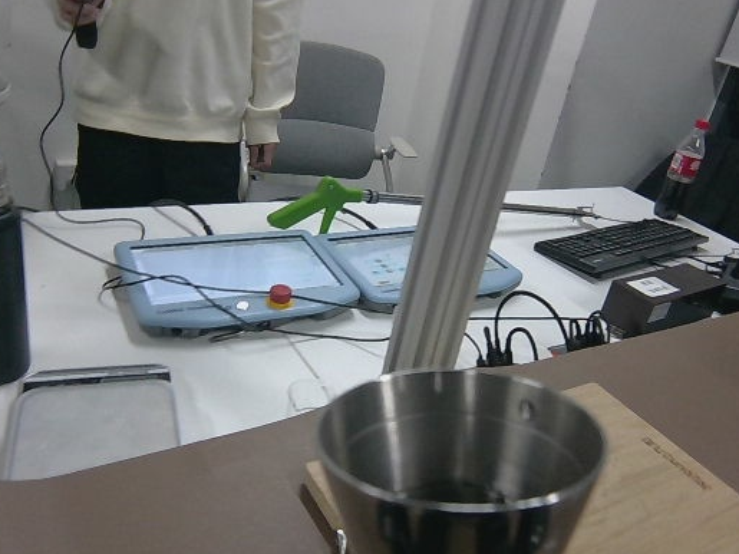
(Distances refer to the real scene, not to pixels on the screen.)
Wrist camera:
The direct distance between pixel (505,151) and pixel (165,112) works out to 94 cm.
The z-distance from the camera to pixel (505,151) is 51 cm.
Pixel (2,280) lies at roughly 66 cm from the camera.
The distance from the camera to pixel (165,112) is 129 cm.
